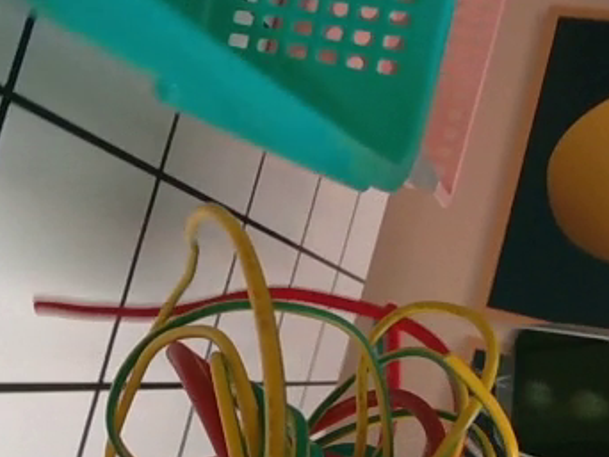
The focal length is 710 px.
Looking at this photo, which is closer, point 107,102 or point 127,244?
point 107,102

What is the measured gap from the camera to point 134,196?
0.305 meters

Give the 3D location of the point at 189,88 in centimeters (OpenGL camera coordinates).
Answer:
(-2.2, 2.7, -13.6)

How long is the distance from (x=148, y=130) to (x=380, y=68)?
104 mm

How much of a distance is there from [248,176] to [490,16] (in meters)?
0.268

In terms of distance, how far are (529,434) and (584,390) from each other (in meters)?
0.022

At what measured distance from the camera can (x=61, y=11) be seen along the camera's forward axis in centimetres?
10.0

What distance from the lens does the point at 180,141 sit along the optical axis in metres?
0.330

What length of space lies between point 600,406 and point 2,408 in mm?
205

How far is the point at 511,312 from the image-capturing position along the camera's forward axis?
0.699 metres

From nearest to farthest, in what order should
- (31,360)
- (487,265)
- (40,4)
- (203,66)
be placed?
(40,4)
(203,66)
(31,360)
(487,265)

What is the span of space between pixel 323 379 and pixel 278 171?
9.95 inches

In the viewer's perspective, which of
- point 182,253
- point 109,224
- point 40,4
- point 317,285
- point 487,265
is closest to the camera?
point 40,4

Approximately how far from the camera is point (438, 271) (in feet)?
2.376

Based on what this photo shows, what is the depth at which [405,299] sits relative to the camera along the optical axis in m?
0.727

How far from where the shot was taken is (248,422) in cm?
8.6

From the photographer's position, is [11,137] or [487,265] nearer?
[11,137]

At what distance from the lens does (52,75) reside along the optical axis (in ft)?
0.804

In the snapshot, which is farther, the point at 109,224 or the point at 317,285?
the point at 317,285

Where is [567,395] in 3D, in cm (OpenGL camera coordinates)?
(7.9, -5.0, -21.3)

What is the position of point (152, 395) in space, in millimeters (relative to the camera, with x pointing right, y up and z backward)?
(-78, -86, -355)

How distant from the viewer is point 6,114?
0.229 meters

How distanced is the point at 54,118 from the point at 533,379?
18.5cm
